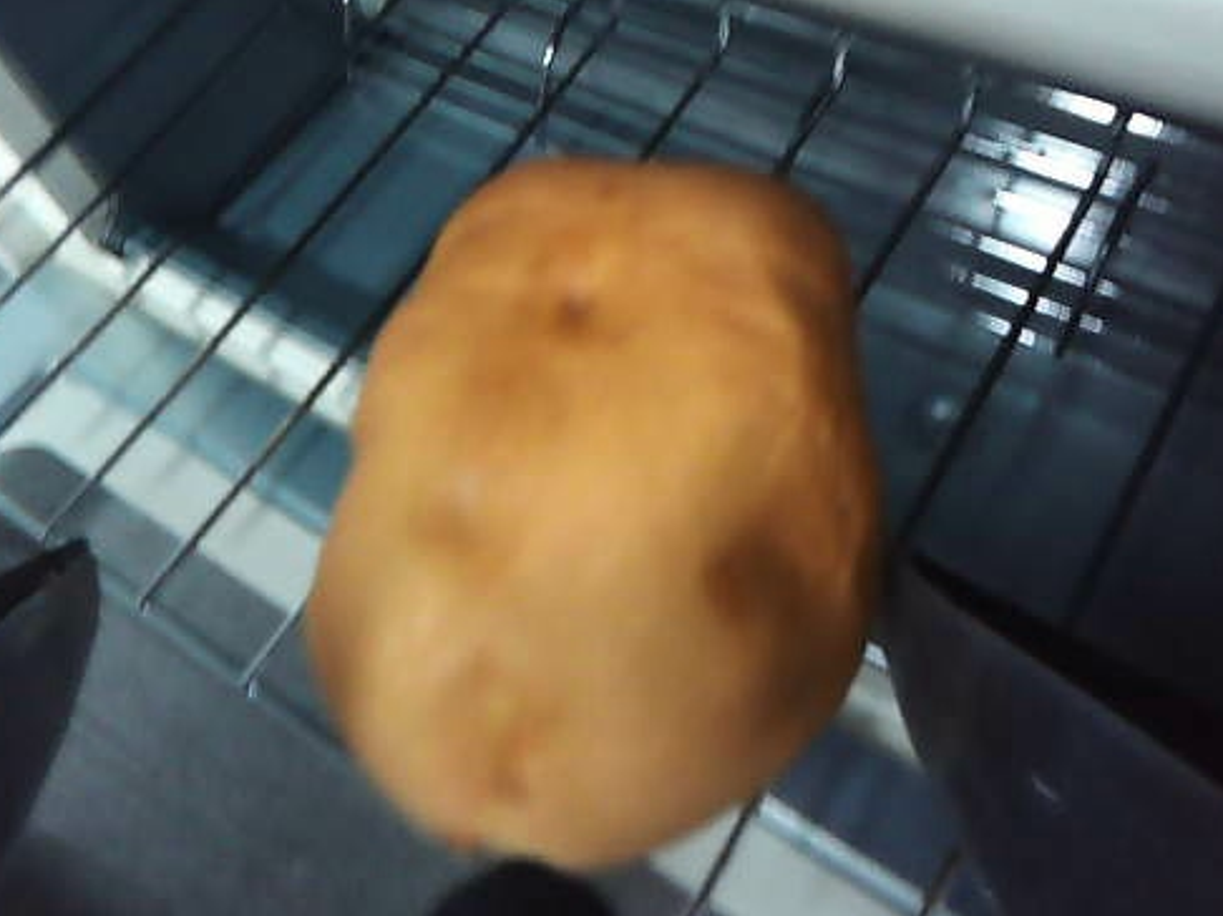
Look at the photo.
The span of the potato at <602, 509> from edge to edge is 59 millimeters.
